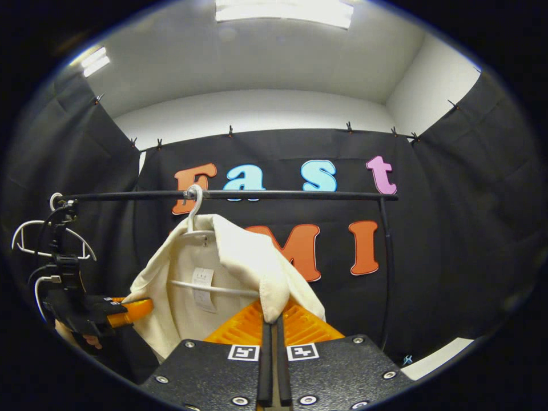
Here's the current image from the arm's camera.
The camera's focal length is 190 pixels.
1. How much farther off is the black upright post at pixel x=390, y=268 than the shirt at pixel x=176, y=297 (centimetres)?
Roughly 15.7 centimetres.
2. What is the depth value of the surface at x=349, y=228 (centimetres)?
Roughly 91.2 centimetres.
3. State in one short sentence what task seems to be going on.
A cream garment on a white hanger is being handled by grippers at a black clothes rail.
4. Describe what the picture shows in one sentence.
A wide-angle view shows orange-fingered grippers at a cream garment on a white hanger, with a black rail and black curtains bearing colourful letters behind it.
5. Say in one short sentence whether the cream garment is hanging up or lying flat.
The cream garment is hanging up on a white hanger.
